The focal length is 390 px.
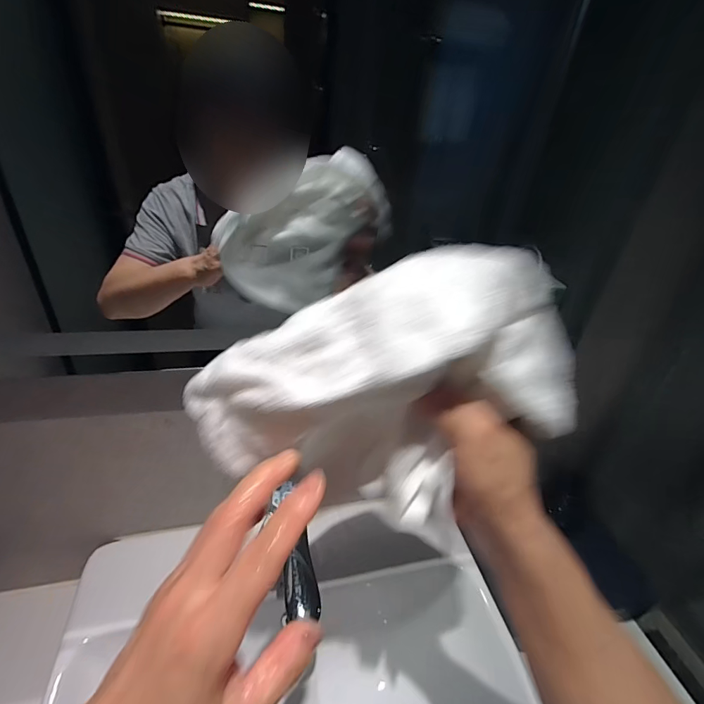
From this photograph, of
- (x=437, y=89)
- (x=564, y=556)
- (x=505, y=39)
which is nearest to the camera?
(x=564, y=556)

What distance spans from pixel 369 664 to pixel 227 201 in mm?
783

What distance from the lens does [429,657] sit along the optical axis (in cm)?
53.8

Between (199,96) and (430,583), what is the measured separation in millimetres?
856

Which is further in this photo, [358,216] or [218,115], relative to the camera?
[218,115]

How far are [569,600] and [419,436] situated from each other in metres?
0.133

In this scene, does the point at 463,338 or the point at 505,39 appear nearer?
the point at 463,338

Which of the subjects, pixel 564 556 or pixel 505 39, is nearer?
pixel 564 556

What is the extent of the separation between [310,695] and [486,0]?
2.479m

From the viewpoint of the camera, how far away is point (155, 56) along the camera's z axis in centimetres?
141.9

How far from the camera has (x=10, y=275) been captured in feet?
2.599

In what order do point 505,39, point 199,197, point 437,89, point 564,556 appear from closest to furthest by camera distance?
point 564,556, point 199,197, point 505,39, point 437,89

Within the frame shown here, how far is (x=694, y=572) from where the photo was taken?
3.613 feet

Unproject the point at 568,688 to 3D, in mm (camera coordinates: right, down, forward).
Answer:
(133, 206, 242)

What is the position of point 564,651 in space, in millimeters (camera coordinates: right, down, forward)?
(129, 182, 240)

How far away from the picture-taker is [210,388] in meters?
0.233

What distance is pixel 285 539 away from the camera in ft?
0.622

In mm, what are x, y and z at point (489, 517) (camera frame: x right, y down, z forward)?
(83, 100, 239)

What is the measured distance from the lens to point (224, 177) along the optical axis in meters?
0.723

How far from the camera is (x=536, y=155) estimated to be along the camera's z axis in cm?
139.7

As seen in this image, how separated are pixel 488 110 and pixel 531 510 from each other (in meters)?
2.182

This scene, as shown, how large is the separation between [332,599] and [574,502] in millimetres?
429

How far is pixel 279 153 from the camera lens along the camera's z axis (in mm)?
729
